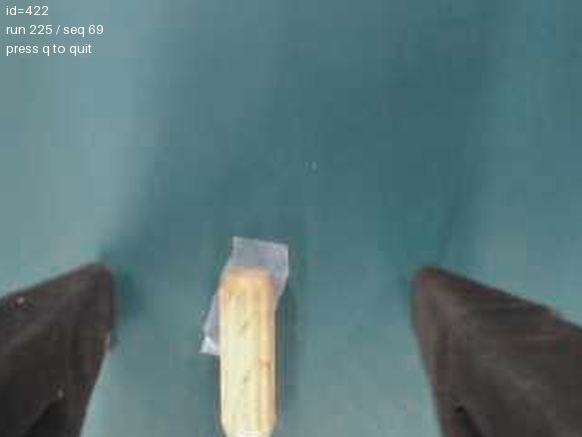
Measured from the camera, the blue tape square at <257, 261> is 18.0 cm away.
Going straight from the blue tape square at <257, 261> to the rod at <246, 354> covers 1.4 cm.
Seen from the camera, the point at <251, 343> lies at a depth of 17.7 cm.
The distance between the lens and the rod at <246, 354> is 17.8 cm.
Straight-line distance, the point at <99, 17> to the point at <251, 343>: 5.2 cm.
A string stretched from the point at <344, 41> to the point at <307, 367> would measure 4.9 cm.
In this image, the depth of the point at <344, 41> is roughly 17.5 cm.
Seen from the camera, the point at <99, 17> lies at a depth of 17.3 cm.
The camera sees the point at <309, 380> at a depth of 18.4 cm.
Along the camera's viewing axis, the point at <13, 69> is 17.4 cm out.
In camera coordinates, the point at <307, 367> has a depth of 18.3 cm.
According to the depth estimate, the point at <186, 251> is 18.0 cm from the camera.
